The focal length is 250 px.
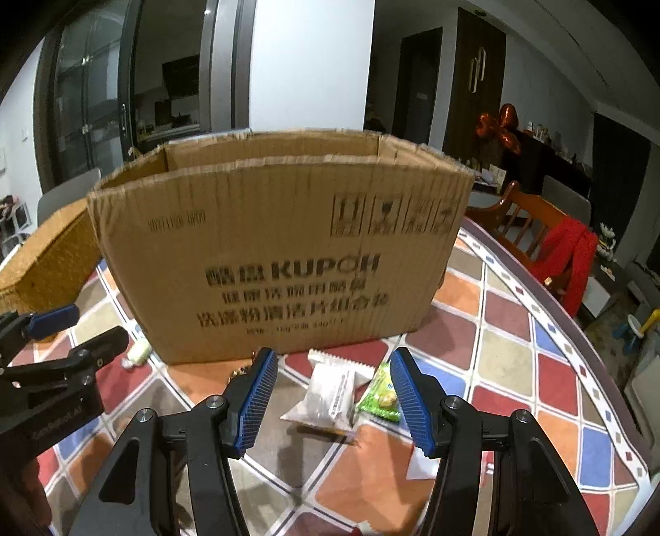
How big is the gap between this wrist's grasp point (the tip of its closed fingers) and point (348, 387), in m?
0.042

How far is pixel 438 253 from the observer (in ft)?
0.535

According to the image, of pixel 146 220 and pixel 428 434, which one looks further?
pixel 146 220

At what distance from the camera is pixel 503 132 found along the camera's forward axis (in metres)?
1.748

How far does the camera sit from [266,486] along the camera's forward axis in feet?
0.386

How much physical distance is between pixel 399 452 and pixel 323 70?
1.406 metres

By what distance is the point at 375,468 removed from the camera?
0.437 ft

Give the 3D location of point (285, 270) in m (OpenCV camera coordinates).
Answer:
(-0.027, -0.008, 0.142)

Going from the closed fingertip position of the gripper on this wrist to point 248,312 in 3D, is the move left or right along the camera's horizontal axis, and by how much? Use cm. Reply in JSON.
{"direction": "left", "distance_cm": 5.6}

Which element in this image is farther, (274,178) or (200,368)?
(200,368)

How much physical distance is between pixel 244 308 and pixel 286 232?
2.32 inches

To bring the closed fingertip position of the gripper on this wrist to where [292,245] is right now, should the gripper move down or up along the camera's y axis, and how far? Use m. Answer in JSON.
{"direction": "up", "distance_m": 0.057}

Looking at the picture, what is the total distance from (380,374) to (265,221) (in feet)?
0.453

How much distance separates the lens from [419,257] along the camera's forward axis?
16.1 centimetres

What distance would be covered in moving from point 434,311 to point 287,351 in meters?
0.155

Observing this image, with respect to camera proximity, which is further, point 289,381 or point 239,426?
point 289,381

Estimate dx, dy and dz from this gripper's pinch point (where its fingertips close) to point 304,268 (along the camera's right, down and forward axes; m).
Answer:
(-0.018, -0.045, 0.015)

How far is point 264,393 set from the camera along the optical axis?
0.093m

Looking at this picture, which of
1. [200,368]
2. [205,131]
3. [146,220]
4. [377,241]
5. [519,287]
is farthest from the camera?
[205,131]

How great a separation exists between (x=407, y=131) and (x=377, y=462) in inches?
132.45

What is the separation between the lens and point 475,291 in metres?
0.283

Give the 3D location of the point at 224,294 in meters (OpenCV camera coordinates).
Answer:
(-0.065, 0.006, 0.142)

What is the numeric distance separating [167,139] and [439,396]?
3.635m

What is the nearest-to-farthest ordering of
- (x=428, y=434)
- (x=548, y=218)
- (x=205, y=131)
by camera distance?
1. (x=428, y=434)
2. (x=548, y=218)
3. (x=205, y=131)

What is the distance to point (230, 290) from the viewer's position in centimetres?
14.1

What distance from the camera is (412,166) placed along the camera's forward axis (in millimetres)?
117

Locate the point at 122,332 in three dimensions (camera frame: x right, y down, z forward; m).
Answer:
(-0.140, 0.032, 0.123)
